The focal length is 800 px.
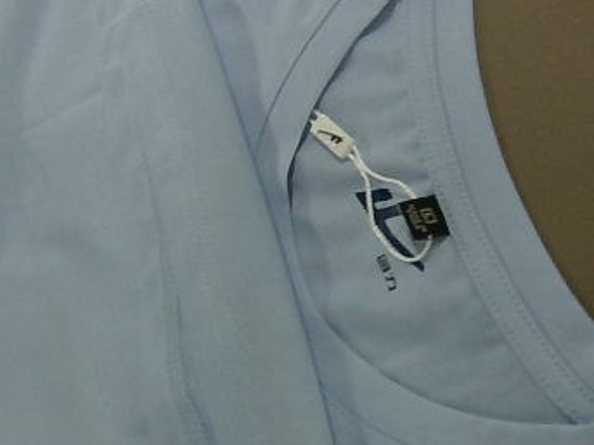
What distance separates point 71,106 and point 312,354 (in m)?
0.153

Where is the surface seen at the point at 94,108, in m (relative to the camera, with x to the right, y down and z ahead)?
(-0.083, -0.047, 0.341)

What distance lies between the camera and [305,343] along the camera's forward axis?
10.94 inches

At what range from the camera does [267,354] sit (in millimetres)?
284

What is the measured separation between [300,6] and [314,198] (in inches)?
2.83

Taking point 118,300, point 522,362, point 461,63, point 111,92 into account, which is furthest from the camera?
point 111,92

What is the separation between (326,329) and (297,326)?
1.1 centimetres

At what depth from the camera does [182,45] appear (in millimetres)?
326

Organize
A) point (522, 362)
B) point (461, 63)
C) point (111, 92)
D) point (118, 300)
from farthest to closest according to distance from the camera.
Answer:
1. point (111, 92)
2. point (118, 300)
3. point (461, 63)
4. point (522, 362)

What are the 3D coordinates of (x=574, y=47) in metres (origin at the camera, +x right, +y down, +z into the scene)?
(0.089, -0.056, 0.257)

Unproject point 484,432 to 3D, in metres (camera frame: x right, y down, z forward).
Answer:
(0.059, 0.066, 0.245)

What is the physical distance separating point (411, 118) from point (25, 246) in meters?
0.173

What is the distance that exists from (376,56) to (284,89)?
38mm

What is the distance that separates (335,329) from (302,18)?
115 mm

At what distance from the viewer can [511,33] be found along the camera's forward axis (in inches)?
10.51

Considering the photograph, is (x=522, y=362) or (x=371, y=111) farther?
(x=371, y=111)

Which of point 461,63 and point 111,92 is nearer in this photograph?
point 461,63

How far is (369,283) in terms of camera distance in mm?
272

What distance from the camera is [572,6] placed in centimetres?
26.0

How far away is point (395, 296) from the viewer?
267 millimetres

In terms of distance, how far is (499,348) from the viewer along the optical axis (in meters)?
0.248

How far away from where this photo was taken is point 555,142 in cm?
25.4

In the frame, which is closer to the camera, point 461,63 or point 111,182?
point 461,63
